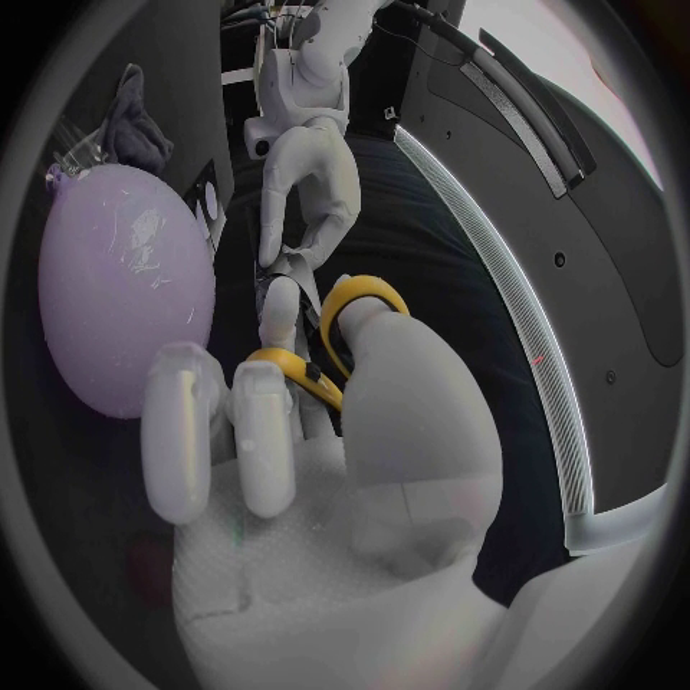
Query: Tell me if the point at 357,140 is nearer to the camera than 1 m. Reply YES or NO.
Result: NO.
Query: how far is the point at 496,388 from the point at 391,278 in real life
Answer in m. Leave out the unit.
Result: 0.730
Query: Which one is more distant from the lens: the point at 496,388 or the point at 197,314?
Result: point at 496,388
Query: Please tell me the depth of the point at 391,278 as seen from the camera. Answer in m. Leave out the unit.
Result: 0.957
